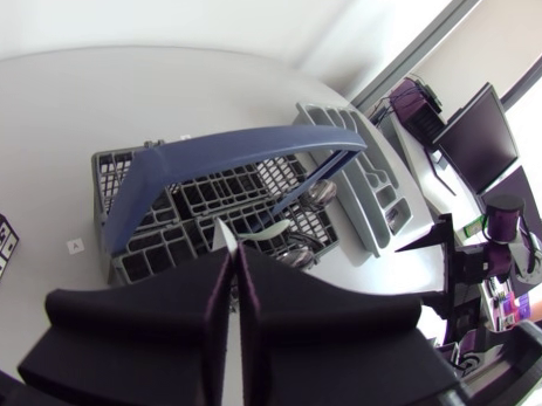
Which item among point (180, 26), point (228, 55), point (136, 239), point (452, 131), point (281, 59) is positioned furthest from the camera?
point (452, 131)

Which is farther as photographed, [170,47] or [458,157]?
[458,157]

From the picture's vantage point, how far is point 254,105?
0.540 m

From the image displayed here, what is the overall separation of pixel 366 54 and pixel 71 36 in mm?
1203

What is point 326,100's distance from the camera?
0.788 meters

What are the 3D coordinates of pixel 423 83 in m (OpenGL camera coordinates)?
(0.871, 0.631, -1.193)

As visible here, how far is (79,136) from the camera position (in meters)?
0.279

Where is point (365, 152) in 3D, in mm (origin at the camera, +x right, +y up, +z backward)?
(276, 139, -721)

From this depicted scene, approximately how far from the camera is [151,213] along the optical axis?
0.178 meters

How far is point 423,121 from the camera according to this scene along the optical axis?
47.04 inches

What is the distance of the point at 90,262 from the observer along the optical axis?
9.02 inches

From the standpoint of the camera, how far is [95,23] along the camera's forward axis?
0.328 m

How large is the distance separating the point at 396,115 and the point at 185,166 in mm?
1451

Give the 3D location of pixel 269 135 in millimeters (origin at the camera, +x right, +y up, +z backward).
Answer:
(0, 36, -138)

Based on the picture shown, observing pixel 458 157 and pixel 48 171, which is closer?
pixel 48 171

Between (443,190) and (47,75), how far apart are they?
1.588 metres

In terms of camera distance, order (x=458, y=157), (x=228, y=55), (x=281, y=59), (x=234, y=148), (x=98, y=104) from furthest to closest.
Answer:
1. (x=458, y=157)
2. (x=281, y=59)
3. (x=228, y=55)
4. (x=98, y=104)
5. (x=234, y=148)

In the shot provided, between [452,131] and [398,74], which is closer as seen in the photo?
[398,74]

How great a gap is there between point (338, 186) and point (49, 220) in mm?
489

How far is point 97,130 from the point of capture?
30.2 centimetres

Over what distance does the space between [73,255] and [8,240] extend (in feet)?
0.249

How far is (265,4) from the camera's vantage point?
1.742 feet

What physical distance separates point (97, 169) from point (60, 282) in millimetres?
141
